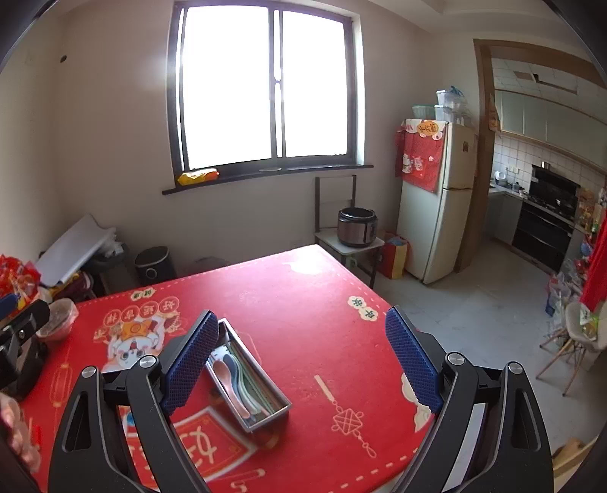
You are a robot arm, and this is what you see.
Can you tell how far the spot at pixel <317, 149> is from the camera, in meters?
1.694

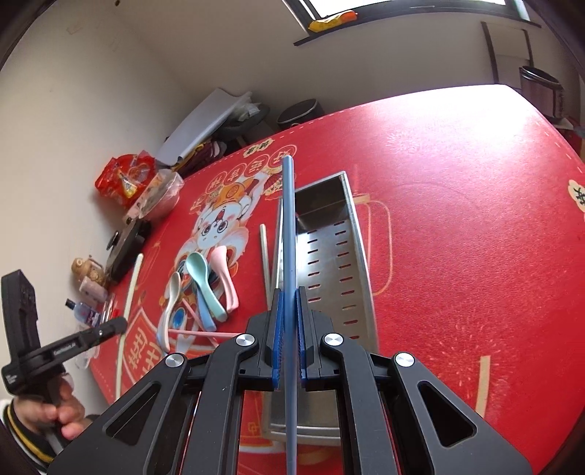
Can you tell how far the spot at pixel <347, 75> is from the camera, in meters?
0.898

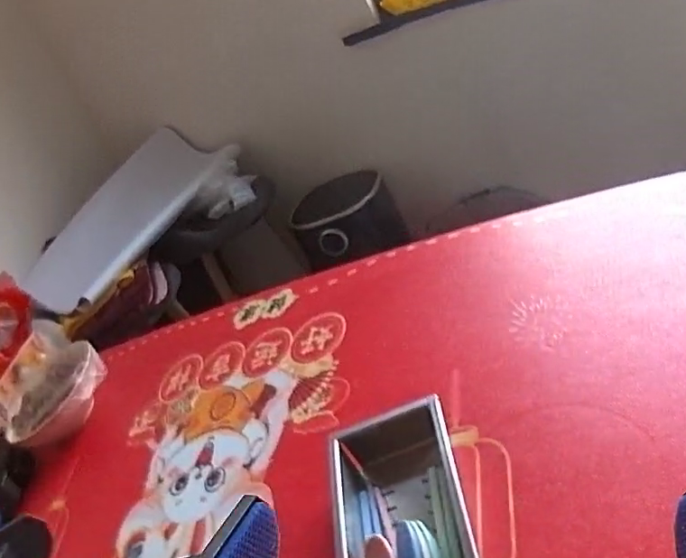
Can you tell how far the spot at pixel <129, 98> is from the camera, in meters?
1.428

